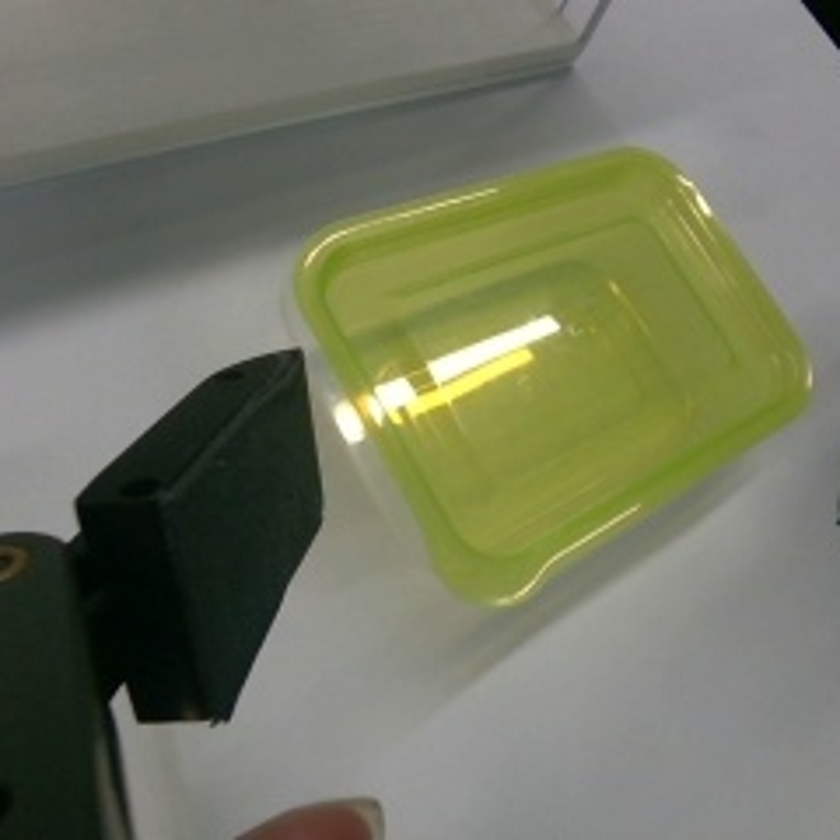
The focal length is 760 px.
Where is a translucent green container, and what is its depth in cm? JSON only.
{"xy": [565, 355], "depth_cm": 27.7}
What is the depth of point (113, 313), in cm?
22.0
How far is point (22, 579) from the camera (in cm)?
6.8
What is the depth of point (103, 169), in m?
0.23
